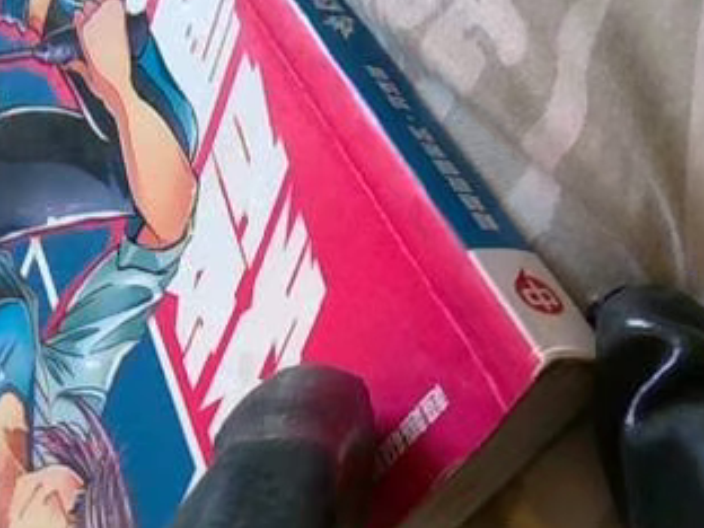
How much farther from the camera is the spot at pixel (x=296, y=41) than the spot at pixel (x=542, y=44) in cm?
by 2.1 centimeters
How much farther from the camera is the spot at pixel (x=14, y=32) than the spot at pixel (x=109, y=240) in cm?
by 3.9 centimeters
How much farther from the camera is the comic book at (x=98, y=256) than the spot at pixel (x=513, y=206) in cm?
by 5.4 centimeters
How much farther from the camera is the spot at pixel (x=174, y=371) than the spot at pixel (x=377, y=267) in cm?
by 3.1 centimeters
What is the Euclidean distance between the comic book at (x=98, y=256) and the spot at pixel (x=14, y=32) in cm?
Around 6.3 centimeters.
